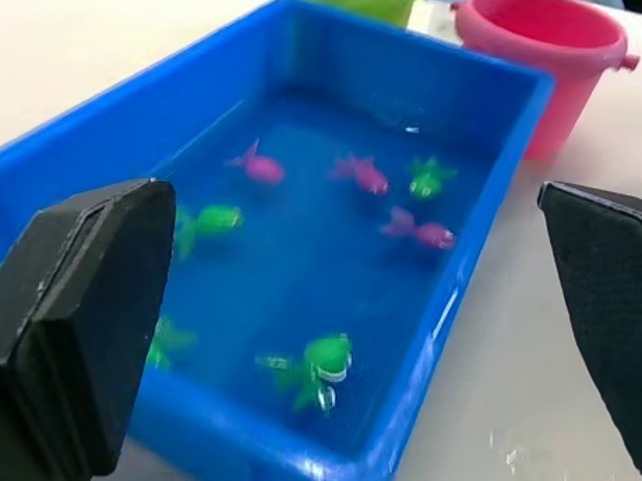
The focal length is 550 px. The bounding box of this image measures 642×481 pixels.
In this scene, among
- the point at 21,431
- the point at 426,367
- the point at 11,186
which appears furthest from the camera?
the point at 11,186

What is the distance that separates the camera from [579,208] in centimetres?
8.6

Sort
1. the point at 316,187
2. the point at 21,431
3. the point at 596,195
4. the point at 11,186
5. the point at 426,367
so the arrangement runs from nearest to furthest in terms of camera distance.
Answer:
1. the point at 21,431
2. the point at 596,195
3. the point at 426,367
4. the point at 11,186
5. the point at 316,187

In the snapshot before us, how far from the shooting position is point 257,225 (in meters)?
0.304

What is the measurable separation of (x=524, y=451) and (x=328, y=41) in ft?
0.926

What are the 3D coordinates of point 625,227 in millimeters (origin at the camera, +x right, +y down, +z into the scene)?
(41, -2, 73)

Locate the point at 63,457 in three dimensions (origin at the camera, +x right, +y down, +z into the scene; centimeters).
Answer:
(-3.0, 2.5, 6.5)

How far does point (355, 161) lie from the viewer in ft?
1.169

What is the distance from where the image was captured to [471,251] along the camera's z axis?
21.7 cm

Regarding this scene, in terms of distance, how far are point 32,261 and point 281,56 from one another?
0.358 metres

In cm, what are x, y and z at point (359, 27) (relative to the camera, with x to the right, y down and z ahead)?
(2.5, -14.2, 35.8)

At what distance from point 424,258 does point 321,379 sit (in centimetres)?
9.5

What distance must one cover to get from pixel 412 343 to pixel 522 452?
0.311 feet

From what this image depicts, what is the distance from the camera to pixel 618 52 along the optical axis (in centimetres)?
34.4

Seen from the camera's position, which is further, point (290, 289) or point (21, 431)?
point (290, 289)

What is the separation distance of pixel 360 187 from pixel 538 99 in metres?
0.115

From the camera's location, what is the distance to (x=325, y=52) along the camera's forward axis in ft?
1.260

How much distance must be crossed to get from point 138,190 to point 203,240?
212 mm

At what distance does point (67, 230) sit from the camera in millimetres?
68

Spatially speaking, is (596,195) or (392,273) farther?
(392,273)

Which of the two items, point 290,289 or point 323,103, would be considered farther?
point 323,103

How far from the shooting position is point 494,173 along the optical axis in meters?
0.254

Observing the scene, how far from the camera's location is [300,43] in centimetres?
39.1
